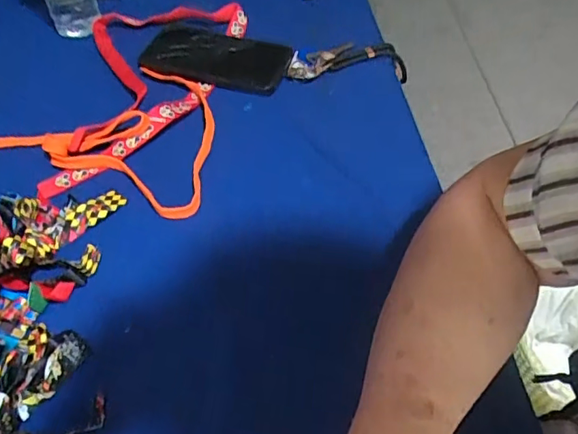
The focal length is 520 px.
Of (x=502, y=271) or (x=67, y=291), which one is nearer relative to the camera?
(x=502, y=271)

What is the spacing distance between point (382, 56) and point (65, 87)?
0.43 metres

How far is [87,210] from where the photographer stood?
1.455ft

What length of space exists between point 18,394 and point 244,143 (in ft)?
0.95

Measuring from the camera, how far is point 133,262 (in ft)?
1.45

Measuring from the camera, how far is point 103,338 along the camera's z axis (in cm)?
40.1

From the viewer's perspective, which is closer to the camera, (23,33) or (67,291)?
(67,291)

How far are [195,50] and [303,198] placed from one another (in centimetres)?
28.5

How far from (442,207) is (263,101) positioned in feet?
0.82

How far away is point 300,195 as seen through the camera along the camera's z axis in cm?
48.2

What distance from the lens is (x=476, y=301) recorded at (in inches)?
12.56

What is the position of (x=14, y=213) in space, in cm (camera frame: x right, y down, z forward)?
(-23.0, -0.3, 42.4)

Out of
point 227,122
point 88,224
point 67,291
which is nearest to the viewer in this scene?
point 67,291

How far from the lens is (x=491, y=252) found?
334 millimetres

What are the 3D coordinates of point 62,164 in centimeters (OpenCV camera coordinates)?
(-21.5, -5.0, 48.0)

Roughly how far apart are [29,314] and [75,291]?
0.04 m

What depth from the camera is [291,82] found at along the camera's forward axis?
1.863 feet

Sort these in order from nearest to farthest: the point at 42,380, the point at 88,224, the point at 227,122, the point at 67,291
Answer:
the point at 42,380, the point at 67,291, the point at 88,224, the point at 227,122

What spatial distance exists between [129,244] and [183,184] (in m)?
0.11

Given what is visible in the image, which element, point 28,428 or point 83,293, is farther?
point 83,293

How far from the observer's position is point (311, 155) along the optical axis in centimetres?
51.8

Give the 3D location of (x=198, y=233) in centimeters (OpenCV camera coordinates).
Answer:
(-8.2, 1.5, 46.6)

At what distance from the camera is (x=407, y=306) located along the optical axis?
33.6 cm
